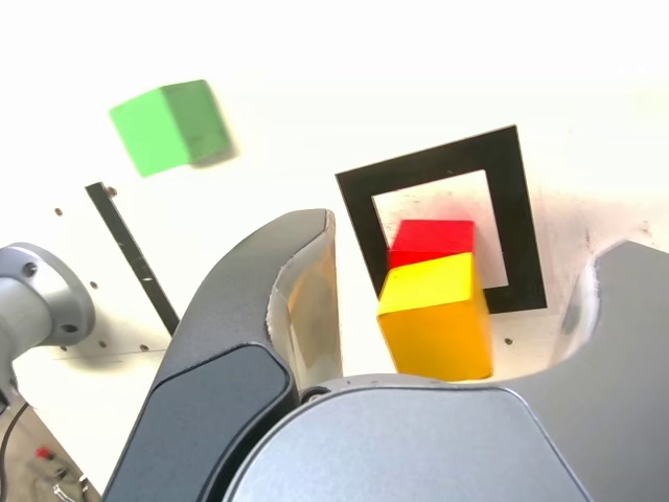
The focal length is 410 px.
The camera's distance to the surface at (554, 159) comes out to 19.7 cm.
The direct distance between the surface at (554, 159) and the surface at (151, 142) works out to 20.6 cm.
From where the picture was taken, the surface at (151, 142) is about 21.7 cm away.
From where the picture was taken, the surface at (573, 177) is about 19.8 cm away.
